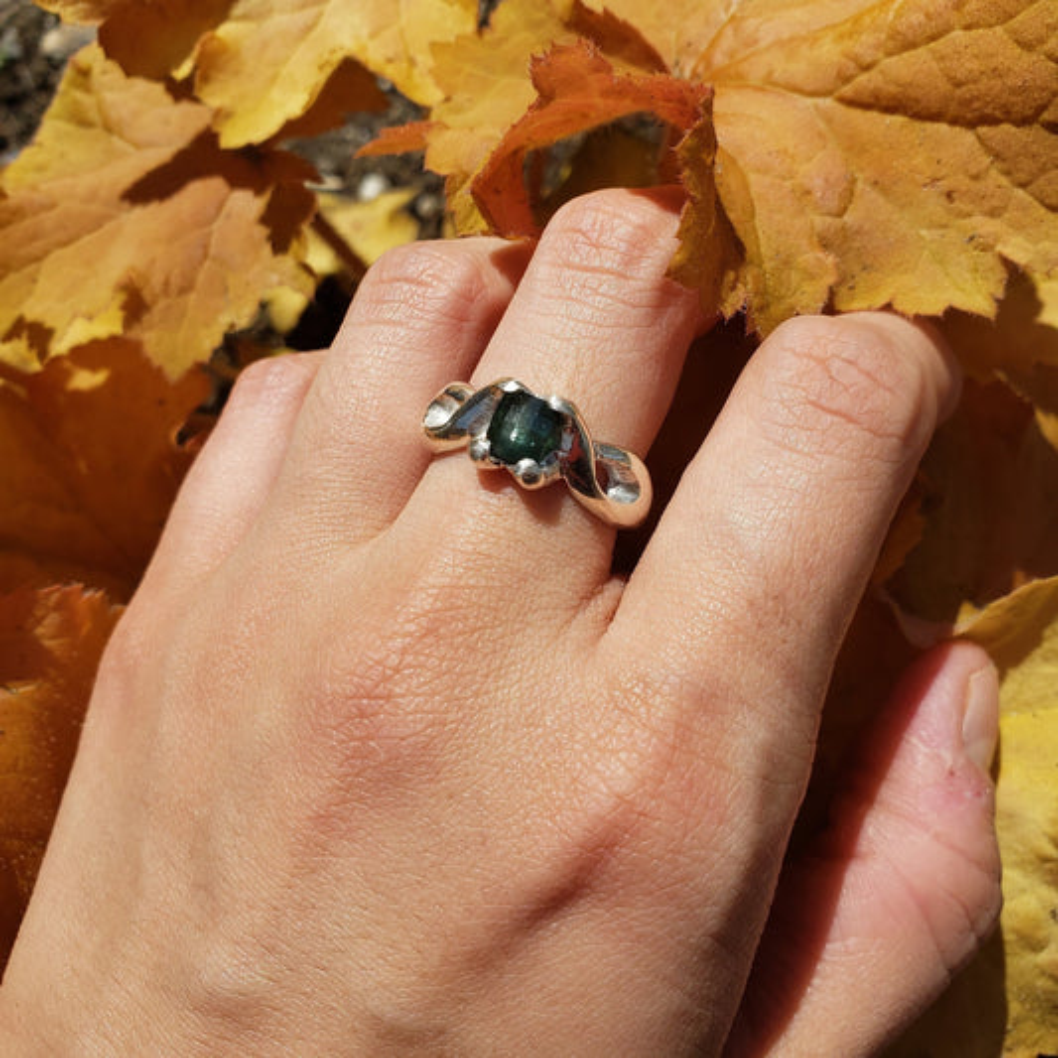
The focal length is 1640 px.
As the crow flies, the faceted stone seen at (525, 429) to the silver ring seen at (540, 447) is 2mm.
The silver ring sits 146mm from the camera.
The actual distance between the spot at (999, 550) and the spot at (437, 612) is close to 77mm.
